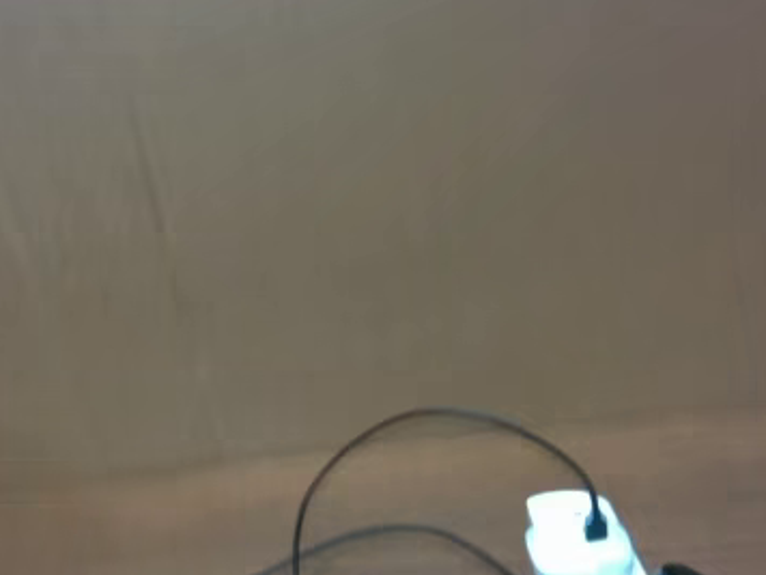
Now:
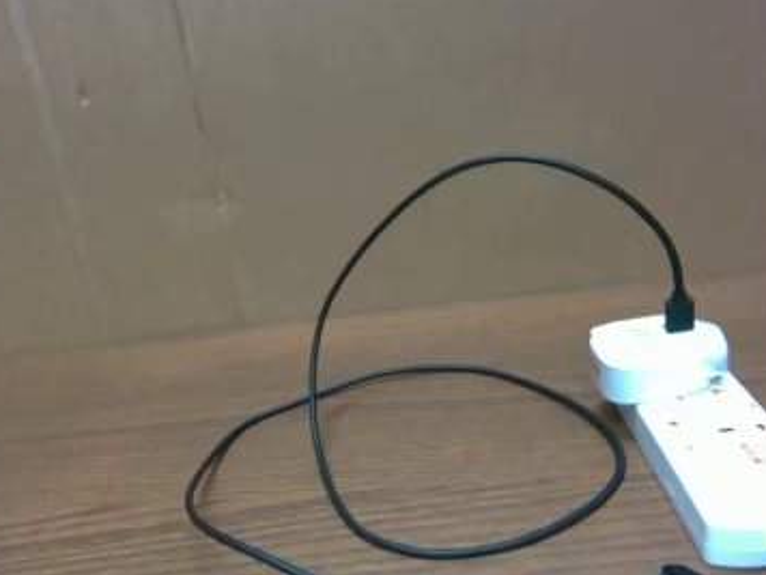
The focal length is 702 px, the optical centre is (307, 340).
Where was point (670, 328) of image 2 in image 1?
[589, 535]
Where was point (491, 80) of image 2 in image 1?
[440, 266]
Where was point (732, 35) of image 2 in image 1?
[642, 235]
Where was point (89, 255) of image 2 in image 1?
[77, 403]
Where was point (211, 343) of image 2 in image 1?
[195, 482]
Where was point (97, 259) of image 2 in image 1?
[85, 407]
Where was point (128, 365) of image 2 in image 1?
[119, 507]
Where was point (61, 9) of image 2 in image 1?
[46, 201]
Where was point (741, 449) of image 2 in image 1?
out of view
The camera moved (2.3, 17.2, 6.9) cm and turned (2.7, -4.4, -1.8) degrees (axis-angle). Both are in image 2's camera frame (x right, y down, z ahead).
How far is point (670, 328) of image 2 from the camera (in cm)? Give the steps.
Match in image 1: (589, 535)
Lens distortion: small
With the camera's turn undone = (589, 535) rotated by (-2.7, 4.4, 1.8) degrees = (651, 589)
Disparity in y = 589 − 328 = 261 px
Pixels from centre = 589 − 340 = 249 px
Depth = (focal length × move down − pixels from centre × move ahead) / disparity = (702 × 17.2 − 249 × 6.9) / 261 = (12074.4 − 1718.1) / 261 = 10356.3 / 261 = 39.7 cm
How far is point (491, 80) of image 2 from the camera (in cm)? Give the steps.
Match in image 1: (440, 266)
Lens distortion: small
With the camera's turn undone = (440, 266) rotated by (-2.7, 4.4, 1.8) degrees = (498, 303)
Disparity in y = 303 − 80 = 223 px
Pixels from centre = 303 − 340 = -37 px
Depth = (focal length × move down − pixels from centre × move ahead) / disparity = (702 × 17.2 − (-37) × 6.9) / 223 = (12074.4 − (-255.3)) / 223 = 12329.7 / 223 = 55.3 cm
